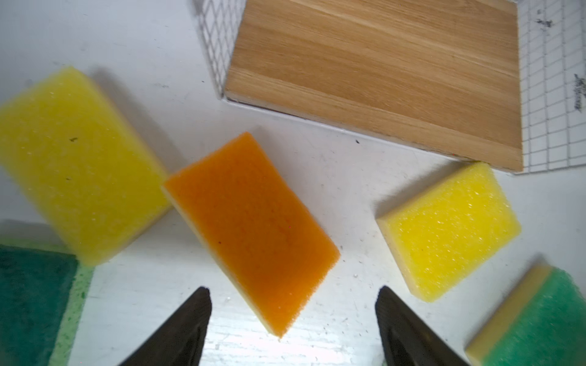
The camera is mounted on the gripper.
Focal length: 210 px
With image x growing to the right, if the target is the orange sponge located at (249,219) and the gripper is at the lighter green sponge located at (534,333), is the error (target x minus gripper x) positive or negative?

negative

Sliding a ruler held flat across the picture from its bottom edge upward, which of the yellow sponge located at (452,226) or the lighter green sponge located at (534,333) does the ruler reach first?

the lighter green sponge

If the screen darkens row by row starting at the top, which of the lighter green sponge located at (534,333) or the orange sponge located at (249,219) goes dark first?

the orange sponge

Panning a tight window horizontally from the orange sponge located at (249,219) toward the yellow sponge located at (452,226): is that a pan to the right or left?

right

